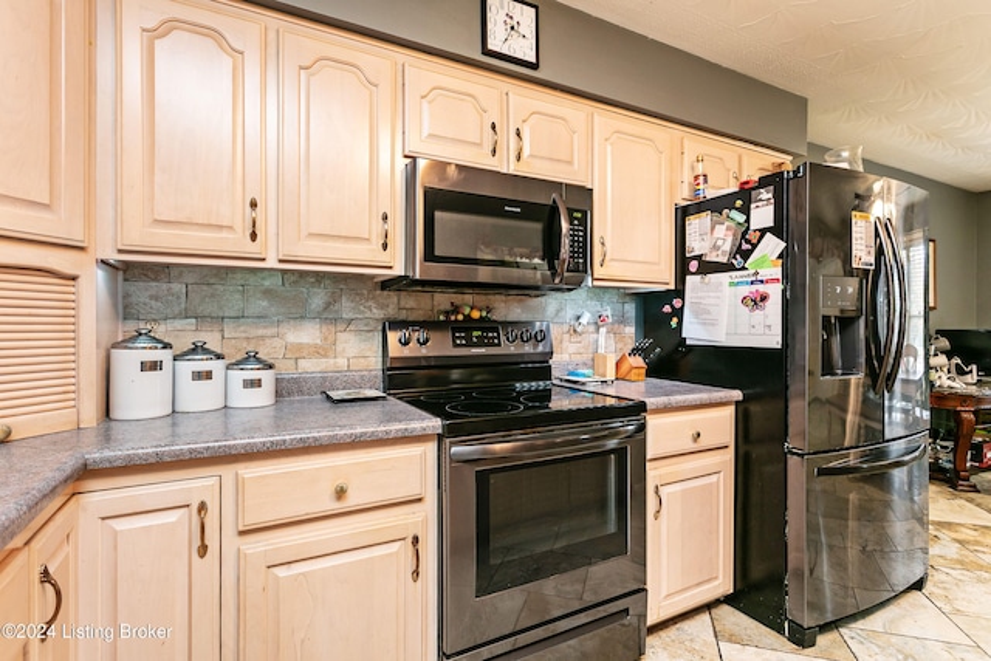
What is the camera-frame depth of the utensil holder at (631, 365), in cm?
235.7
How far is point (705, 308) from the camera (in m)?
2.188
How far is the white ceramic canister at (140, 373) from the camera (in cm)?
142.4
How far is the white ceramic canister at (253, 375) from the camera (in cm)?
163.1
